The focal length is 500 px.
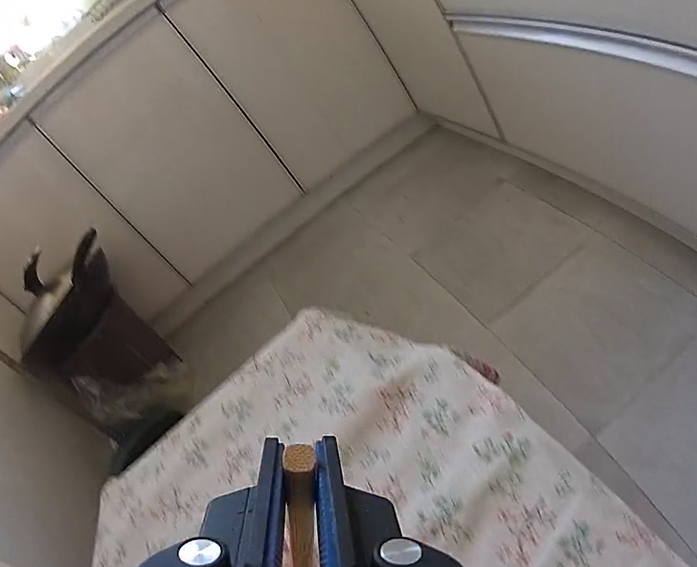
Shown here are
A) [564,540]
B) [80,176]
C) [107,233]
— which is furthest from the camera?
[107,233]

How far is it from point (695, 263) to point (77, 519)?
49.86 inches

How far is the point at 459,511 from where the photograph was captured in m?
0.403

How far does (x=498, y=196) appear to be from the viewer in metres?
1.092

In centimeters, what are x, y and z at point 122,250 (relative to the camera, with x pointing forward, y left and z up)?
(122.0, 58.5, 9.4)

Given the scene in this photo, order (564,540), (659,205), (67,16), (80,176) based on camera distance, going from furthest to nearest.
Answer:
(67,16) → (80,176) → (659,205) → (564,540)

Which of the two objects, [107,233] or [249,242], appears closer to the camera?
[107,233]

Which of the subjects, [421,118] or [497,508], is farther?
[421,118]

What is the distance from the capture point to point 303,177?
53.00 inches

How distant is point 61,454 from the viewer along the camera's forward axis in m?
0.938

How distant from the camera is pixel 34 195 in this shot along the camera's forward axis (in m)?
1.054

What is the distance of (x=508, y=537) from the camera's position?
0.369 m

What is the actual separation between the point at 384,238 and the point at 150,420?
0.682m

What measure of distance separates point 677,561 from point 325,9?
1.275 m

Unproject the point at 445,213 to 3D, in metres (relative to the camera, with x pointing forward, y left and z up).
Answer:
(1.149, -0.225, 0.162)

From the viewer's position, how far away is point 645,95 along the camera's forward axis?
0.571 m

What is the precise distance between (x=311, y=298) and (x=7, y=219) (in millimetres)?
797

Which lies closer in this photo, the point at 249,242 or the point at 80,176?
the point at 80,176

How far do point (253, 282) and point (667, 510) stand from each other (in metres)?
1.135

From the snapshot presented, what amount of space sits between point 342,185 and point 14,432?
1.047 m

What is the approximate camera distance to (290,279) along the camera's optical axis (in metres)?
1.295

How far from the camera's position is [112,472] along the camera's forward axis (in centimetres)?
98.5

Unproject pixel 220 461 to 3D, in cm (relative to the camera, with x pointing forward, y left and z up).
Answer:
(58.7, 15.8, -22.1)
